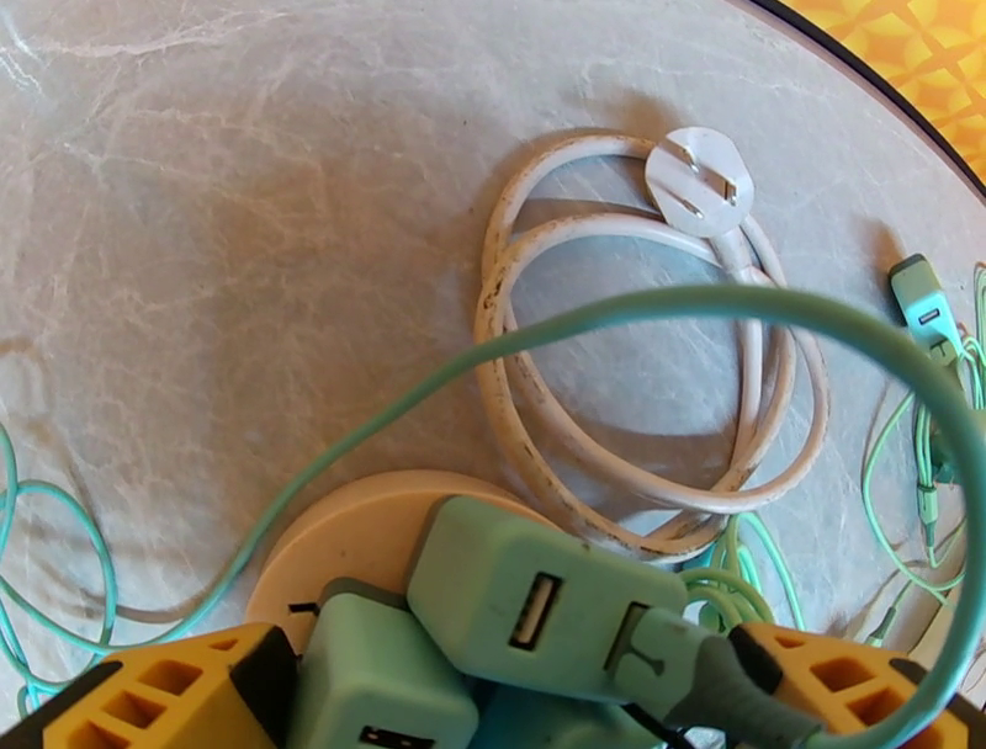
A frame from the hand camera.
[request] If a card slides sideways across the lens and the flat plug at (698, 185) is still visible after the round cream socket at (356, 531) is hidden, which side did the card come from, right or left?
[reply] Left.
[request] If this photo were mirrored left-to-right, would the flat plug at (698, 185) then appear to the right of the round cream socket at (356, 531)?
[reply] No.
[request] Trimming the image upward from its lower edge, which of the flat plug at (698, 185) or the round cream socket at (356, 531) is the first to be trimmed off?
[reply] The round cream socket.
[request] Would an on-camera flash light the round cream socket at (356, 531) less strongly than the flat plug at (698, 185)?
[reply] No.
